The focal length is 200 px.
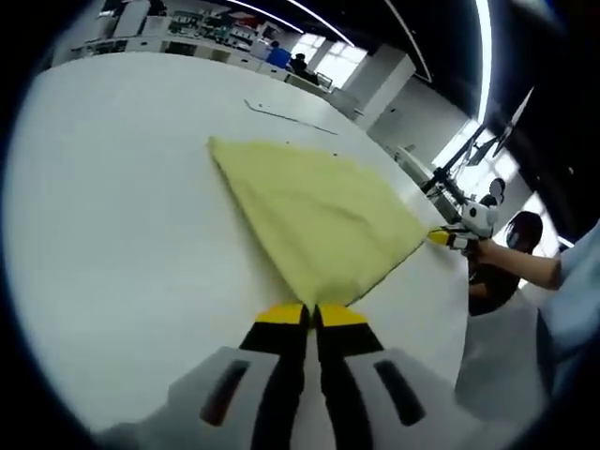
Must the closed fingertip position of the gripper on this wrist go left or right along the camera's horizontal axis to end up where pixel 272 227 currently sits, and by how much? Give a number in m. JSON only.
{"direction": "left", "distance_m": 0.026}

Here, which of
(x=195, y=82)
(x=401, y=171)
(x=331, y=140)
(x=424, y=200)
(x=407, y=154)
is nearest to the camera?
(x=195, y=82)

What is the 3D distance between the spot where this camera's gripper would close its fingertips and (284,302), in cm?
1.5

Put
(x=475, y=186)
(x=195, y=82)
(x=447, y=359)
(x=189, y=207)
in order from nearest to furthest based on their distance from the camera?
(x=189, y=207), (x=447, y=359), (x=195, y=82), (x=475, y=186)

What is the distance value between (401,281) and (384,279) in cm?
3.4

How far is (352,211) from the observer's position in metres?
0.236

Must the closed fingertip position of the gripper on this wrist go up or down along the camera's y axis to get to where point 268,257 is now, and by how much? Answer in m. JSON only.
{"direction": "up", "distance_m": 0.022}

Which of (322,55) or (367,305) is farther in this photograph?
(322,55)

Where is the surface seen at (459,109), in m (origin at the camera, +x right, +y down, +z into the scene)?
(3.630, -2.648, 3.147)

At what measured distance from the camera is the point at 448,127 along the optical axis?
3.464 meters

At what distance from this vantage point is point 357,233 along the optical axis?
214 millimetres

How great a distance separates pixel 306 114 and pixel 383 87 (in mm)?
4196

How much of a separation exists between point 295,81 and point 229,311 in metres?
3.019

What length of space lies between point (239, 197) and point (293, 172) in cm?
8.2

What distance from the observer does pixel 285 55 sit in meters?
1.852

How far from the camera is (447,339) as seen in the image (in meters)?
0.186

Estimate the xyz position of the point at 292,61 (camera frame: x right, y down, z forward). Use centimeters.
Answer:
(-22.7, -210.1, 200.9)

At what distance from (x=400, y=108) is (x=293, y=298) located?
5.472m

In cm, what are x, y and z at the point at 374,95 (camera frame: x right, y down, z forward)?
(141.1, -267.4, 349.1)

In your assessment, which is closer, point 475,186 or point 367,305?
point 367,305

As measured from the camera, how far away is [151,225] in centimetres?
10.3

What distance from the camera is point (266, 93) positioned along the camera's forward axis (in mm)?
481

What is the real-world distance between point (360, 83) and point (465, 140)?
2.807 m

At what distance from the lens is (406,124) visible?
13.506 feet

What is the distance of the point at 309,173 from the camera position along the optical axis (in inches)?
9.51

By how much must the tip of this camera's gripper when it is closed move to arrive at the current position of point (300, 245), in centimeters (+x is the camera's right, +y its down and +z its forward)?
(-0.4, -3.0, 3.3)

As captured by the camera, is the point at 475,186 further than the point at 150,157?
Yes
